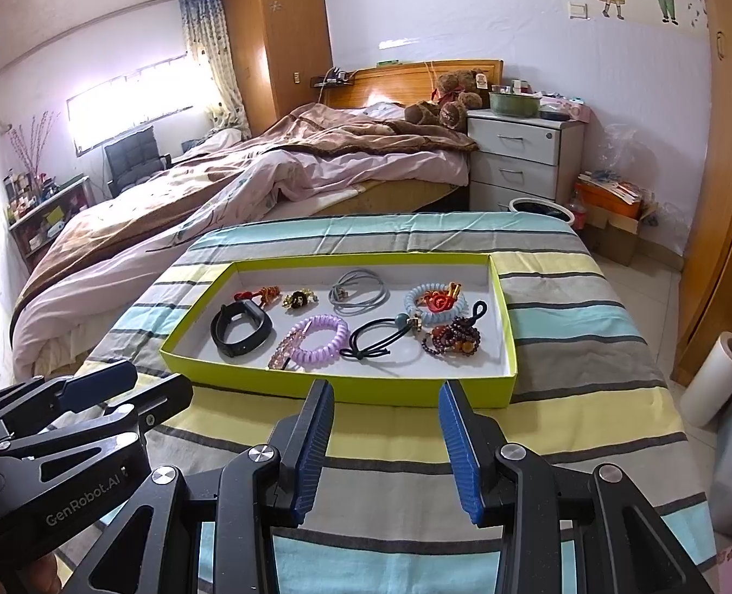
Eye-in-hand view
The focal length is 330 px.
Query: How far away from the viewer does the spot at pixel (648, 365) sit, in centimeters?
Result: 20 centimeters
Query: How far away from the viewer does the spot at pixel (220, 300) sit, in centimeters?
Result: 33 centimeters
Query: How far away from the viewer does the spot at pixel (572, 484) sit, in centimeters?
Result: 6 centimeters
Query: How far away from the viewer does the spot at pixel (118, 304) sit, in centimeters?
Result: 61 centimeters
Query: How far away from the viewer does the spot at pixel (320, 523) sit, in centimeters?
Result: 16 centimeters
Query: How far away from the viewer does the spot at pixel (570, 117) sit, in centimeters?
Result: 98 centimeters
